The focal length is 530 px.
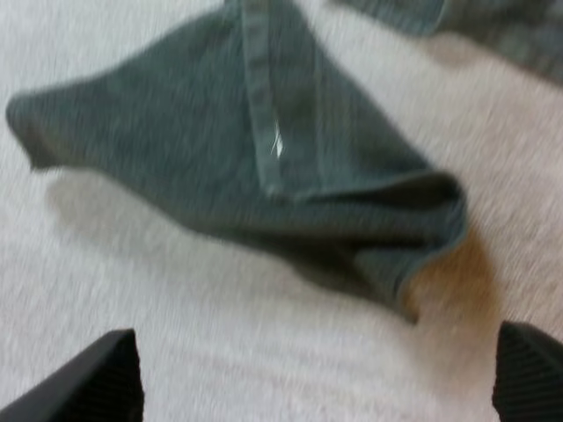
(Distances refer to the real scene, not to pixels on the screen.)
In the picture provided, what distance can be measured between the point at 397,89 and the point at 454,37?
5.5cm

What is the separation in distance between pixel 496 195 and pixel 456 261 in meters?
0.053

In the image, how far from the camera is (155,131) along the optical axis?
0.371 m

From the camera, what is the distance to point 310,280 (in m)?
0.368

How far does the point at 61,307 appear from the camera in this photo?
0.376 m

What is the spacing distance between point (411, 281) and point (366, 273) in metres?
0.034

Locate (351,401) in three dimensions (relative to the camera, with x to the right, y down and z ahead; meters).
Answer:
(0.042, 0.122, 0.359)

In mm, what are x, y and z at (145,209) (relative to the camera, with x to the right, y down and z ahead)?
(-101, -7, 380)

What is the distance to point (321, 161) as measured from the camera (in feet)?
1.197

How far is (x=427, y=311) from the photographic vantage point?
1.192ft

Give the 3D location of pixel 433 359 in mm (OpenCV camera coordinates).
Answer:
(97, 94, 360)

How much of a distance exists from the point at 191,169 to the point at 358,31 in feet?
0.509

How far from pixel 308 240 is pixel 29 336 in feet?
0.672

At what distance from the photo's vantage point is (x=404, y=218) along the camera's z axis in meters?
0.344

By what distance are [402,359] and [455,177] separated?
0.130 meters

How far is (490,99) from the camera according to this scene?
377 mm

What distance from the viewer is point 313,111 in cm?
36.9

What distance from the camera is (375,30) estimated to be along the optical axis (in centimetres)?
38.5
